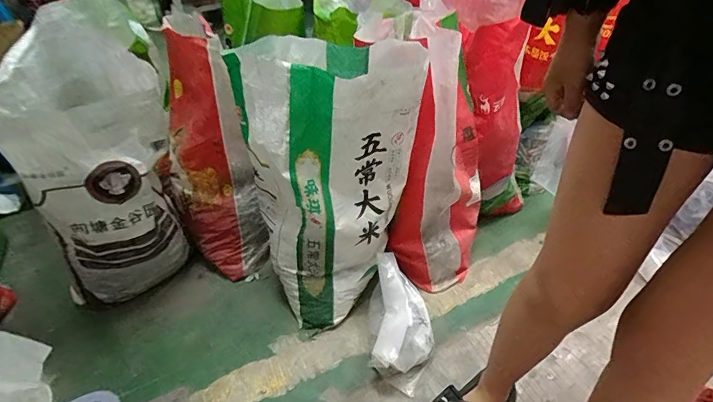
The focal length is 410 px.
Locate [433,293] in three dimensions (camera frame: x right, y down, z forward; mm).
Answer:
(194, 233, 1045)

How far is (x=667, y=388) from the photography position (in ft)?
1.439

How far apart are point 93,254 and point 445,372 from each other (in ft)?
2.612

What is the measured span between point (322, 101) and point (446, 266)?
1.754ft

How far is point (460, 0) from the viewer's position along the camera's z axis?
970 mm

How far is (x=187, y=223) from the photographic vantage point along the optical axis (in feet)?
3.536

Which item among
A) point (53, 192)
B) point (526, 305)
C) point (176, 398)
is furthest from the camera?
point (176, 398)

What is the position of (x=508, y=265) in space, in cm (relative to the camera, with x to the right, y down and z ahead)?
(40.8, 17.2, 111.0)

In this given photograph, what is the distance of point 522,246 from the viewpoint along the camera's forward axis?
115.0 centimetres

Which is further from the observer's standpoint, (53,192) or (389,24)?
(389,24)

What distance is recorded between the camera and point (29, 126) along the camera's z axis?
25.52 inches

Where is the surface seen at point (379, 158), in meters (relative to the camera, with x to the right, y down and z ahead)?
(0.046, -0.085, 0.826)

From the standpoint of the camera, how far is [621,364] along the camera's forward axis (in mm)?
486

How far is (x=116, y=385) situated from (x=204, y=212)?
42.4 cm

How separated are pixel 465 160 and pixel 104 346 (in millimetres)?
947

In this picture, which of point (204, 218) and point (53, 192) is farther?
point (204, 218)

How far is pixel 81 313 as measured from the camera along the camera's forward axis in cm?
111.0

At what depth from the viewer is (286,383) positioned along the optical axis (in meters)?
0.891

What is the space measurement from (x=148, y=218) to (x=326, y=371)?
0.507 meters

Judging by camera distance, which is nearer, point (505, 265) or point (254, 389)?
point (254, 389)

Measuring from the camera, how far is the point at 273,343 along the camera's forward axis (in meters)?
0.961

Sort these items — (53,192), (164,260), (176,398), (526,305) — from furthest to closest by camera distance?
(164,260), (176,398), (53,192), (526,305)

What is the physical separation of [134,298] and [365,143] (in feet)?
2.435
